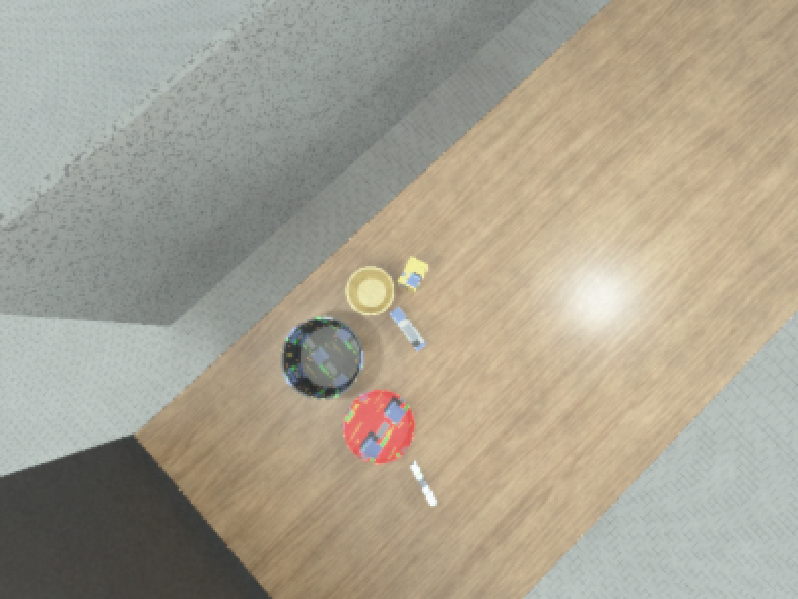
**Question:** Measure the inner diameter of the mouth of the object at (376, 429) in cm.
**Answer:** 12.6

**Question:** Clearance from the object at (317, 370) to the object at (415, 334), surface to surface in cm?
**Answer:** 7.1

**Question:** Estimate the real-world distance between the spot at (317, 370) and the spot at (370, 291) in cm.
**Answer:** 17.5

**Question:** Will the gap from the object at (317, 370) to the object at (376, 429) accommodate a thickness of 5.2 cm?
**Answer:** no

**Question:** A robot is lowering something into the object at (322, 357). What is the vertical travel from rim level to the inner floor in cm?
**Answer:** 10.4

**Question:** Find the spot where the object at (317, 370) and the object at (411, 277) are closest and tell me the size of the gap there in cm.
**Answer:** 11.5

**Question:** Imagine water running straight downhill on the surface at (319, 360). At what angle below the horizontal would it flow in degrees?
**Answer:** 0

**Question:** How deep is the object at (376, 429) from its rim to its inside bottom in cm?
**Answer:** 1.7

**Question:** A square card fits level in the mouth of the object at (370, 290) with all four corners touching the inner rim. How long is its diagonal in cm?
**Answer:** 8.2

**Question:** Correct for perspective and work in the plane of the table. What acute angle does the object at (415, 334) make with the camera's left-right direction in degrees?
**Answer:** 54

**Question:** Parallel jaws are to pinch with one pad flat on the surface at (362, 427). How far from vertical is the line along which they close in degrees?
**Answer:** 1

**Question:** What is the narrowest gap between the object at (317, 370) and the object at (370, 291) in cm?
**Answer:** 3.2

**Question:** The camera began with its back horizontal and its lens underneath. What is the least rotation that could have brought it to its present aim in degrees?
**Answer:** 4

